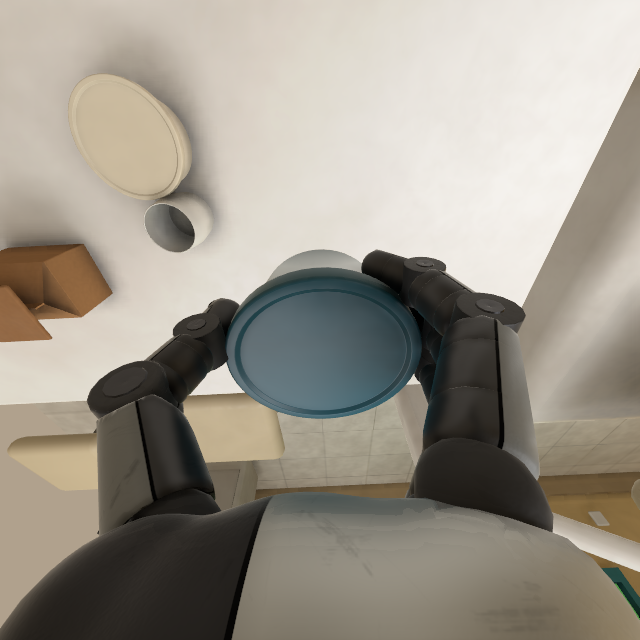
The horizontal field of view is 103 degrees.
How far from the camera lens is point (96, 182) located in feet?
1.25

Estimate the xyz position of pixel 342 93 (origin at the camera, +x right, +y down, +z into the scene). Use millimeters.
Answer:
(29, -293, 329)

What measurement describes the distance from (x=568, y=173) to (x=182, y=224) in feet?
2.00

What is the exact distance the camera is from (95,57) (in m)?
0.30

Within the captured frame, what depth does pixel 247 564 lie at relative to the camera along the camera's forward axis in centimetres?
2.7

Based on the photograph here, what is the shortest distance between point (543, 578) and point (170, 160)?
42.4 centimetres

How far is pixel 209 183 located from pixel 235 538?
452 mm

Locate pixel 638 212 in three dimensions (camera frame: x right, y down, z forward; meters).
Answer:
(0.940, -0.317, 0.749)

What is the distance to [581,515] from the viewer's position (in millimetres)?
2627

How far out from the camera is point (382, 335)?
0.12m

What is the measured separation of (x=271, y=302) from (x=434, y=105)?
1.324ft

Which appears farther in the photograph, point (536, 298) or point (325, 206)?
point (536, 298)

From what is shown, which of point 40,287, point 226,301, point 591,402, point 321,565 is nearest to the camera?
point 321,565

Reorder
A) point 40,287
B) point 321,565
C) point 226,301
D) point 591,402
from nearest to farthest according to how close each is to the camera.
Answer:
1. point 321,565
2. point 226,301
3. point 40,287
4. point 591,402

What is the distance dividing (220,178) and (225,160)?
2.6 centimetres

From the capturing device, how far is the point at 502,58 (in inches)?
12.35

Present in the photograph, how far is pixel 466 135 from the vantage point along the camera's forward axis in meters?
0.36

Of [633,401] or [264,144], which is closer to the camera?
[264,144]

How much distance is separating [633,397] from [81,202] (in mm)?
2048

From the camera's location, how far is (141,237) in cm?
42.9

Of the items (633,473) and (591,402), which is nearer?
(591,402)

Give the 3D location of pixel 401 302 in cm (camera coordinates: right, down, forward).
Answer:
(3.3, -0.7, 10.4)

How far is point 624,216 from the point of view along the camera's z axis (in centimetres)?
77.9
